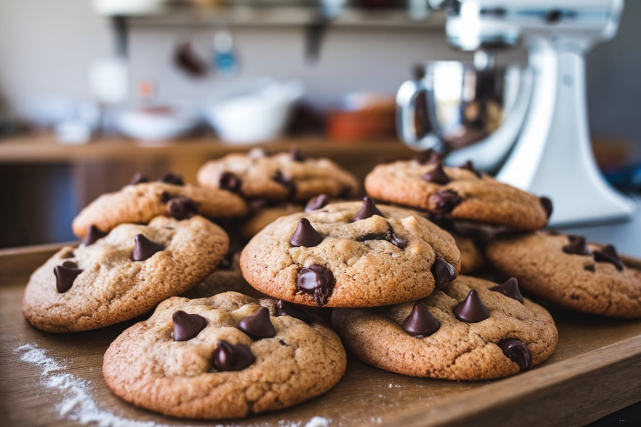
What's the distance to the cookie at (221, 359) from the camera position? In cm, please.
Estimated at 26.5 cm.
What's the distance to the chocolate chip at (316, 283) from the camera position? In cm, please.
Estimated at 28.9 cm.
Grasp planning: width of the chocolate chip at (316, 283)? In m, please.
Somewhere near 0.015 m.
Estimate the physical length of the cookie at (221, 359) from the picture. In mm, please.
85 mm, roughly.
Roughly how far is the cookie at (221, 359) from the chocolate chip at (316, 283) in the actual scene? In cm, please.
Just about 4.6 cm.
